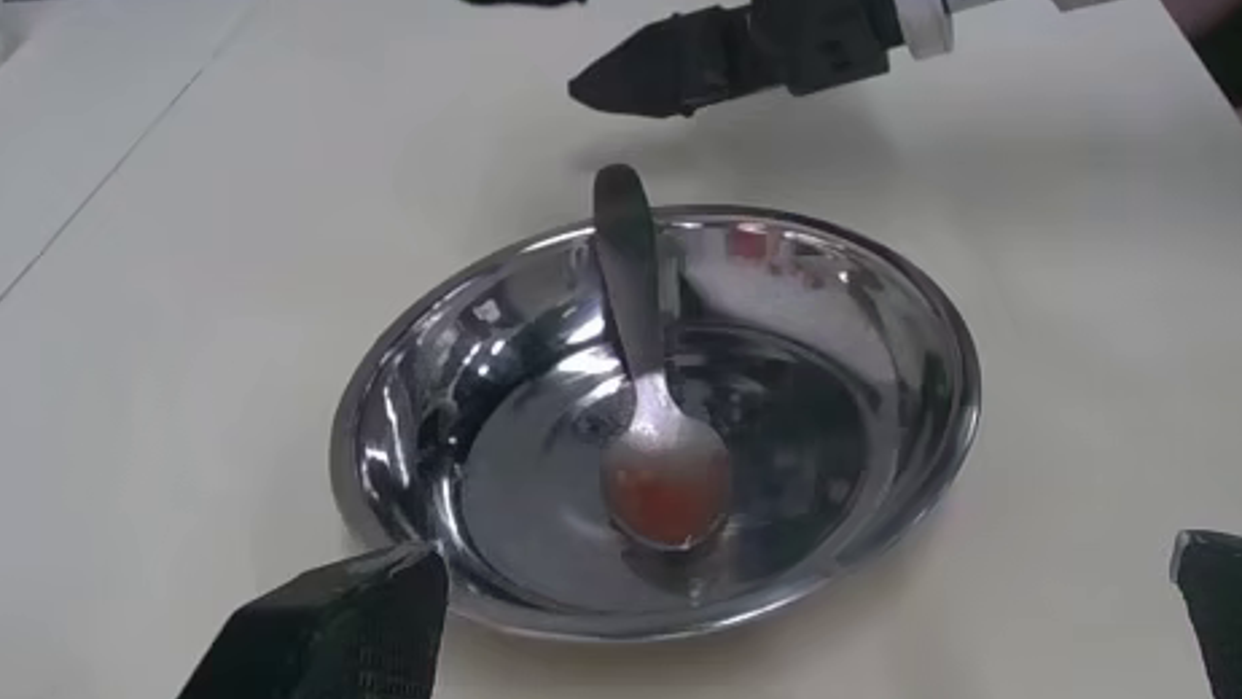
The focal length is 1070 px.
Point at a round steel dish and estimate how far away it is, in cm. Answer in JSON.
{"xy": [821, 350], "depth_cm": 25.4}
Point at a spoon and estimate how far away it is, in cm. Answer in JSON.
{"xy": [665, 463], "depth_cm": 22.6}
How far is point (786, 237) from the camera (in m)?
0.26
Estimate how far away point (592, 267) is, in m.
0.26
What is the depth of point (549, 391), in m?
0.26
